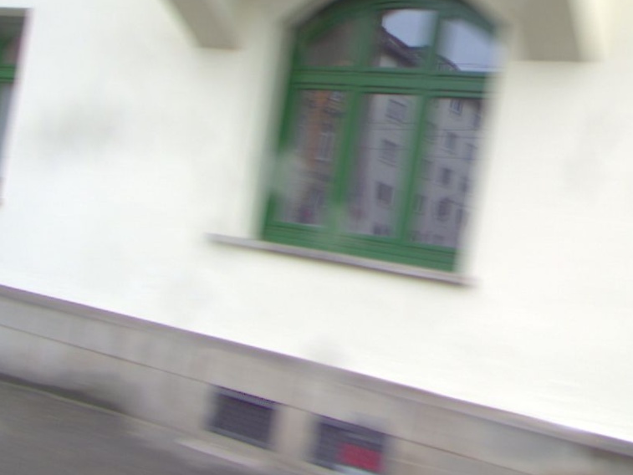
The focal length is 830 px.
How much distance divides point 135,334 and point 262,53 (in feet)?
7.63

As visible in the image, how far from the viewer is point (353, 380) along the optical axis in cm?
568

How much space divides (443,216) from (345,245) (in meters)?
0.77

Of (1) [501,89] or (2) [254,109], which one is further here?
(2) [254,109]

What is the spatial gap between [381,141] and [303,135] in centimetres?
69

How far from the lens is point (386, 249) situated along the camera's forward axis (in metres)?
6.02

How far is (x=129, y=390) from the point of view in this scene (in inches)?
272

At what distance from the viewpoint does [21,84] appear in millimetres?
8391

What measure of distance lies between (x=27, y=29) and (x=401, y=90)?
395 centimetres

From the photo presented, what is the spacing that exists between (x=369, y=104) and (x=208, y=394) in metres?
2.44

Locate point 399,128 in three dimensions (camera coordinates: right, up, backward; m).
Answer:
(0.67, 0.83, -6.61)

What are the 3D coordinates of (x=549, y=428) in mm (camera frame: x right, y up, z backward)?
(1388, -1101, -4745)

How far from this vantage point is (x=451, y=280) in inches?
207

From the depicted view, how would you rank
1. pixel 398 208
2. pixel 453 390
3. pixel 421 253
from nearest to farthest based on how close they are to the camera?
pixel 453 390 < pixel 421 253 < pixel 398 208

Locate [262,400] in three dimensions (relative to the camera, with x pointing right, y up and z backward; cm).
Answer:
(-36, -112, -607)

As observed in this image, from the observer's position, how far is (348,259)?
5947mm

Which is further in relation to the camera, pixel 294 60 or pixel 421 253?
pixel 294 60

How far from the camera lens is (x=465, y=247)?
6125mm

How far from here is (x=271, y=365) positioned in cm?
604

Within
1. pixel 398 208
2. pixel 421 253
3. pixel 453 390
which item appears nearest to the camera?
pixel 453 390

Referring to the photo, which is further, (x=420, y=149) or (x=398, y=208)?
(x=398, y=208)

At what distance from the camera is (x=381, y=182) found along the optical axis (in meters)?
6.73

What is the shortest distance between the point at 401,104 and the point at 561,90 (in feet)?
5.87
